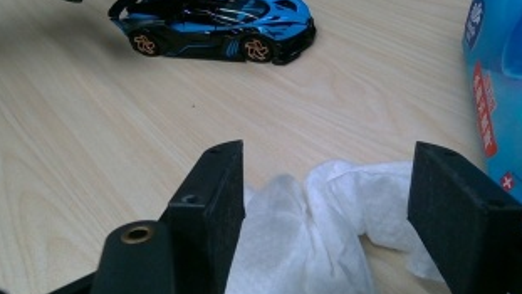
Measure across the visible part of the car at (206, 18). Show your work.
True span ≈ 15.4 cm
Opposite edges: (108, 13), (314, 24)
Span in pixels = √((314 - 108)² + (24 - 13)²) = 206 px
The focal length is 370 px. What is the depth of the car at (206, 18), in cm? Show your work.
Distance from the camera = focal length · true span / span in pixels = 370 · 15.4 / 206 = 27.7 cm
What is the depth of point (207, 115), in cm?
22.8
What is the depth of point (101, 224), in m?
0.182
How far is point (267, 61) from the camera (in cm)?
25.6
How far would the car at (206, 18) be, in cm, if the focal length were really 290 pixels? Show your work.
Distance from the camera = focal length · true span / span in pixels = 290 · 15.4 / 206 = 21.7 cm
